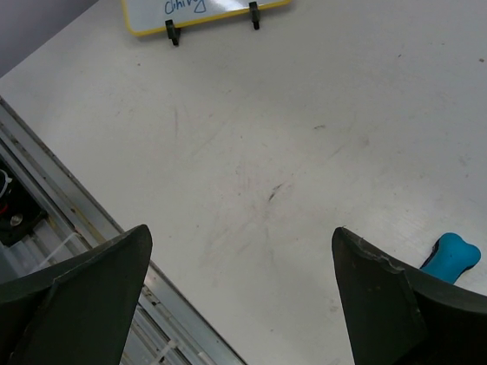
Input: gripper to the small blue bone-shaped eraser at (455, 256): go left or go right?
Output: Right.
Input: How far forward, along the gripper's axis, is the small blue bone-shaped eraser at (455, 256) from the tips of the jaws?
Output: About 3.2 in.
